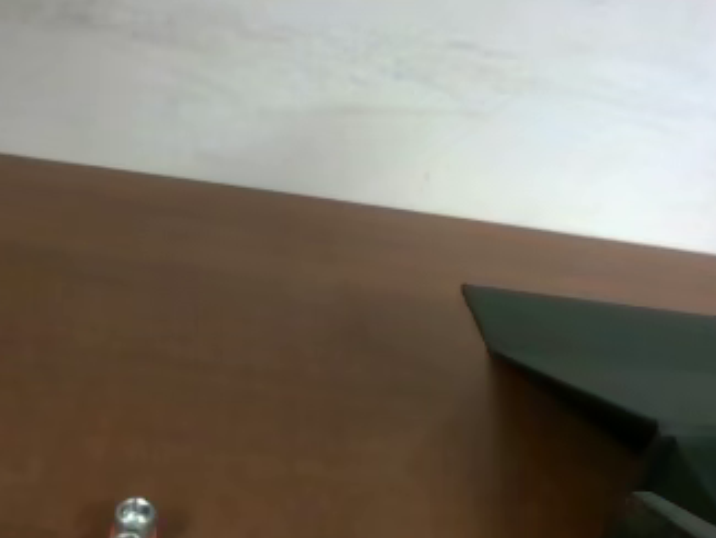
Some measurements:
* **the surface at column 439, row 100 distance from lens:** 607 millimeters
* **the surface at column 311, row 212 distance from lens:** 603 millimeters
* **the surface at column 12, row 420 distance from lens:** 322 millimeters
